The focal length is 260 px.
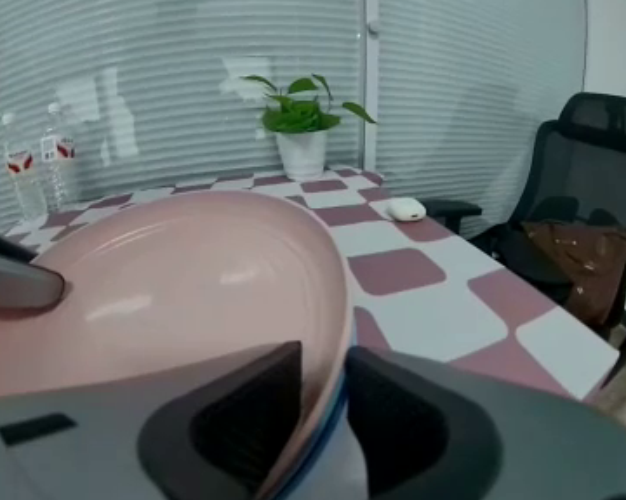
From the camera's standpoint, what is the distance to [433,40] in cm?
51.0

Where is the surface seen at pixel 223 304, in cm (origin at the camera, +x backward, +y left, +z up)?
(-16.7, 5.8, -3.6)

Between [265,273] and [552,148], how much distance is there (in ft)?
3.468

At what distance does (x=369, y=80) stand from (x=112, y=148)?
0.616 metres

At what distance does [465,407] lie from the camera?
0.186 ft

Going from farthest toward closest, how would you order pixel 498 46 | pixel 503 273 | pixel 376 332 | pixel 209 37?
pixel 498 46
pixel 209 37
pixel 503 273
pixel 376 332

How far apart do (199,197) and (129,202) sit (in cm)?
37.1

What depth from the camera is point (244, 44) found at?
454 millimetres

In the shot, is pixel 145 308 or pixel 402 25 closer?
pixel 145 308

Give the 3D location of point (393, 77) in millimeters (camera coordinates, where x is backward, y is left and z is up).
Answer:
(-542, -196, 422)

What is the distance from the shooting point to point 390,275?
0.237 metres

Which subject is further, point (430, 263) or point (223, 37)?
point (223, 37)

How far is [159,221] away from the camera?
20.9cm

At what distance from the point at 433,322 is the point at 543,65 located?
1.096 meters

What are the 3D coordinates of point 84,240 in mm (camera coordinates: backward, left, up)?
(-183, 192, 3)

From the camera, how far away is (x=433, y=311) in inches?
7.58

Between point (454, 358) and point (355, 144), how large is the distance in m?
0.572

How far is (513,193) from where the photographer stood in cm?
85.5

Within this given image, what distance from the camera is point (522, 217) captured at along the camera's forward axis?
74.3cm

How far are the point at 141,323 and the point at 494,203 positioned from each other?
1.077 m

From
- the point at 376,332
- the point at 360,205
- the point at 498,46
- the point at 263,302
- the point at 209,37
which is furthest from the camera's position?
the point at 498,46

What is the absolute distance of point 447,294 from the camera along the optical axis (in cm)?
20.7
